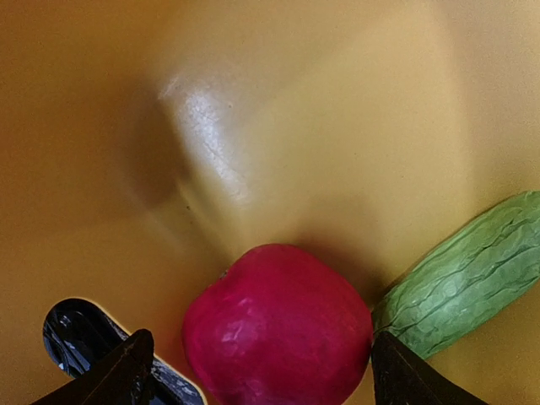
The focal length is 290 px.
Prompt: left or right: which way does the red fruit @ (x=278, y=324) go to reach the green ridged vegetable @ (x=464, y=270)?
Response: Right.

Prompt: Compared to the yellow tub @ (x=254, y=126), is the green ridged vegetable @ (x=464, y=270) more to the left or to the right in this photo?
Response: Right.

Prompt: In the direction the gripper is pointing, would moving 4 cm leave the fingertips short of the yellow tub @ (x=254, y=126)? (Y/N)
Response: Y.

